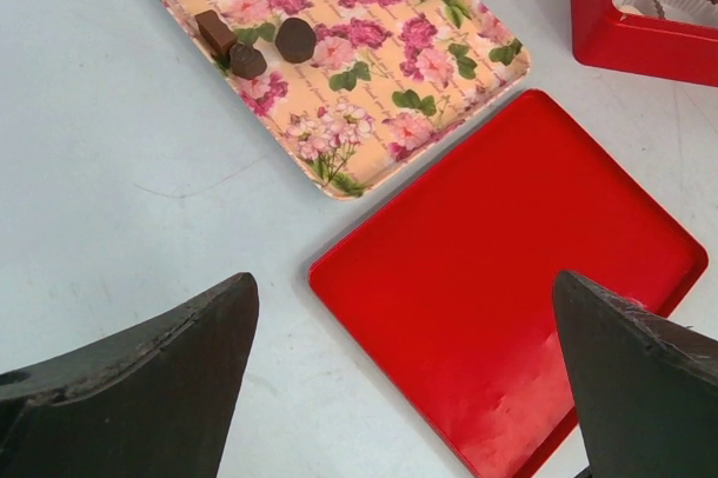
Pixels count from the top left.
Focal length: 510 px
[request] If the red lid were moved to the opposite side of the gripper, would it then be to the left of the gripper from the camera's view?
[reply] yes
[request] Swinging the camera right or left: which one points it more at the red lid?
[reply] right
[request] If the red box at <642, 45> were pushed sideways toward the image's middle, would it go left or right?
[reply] left
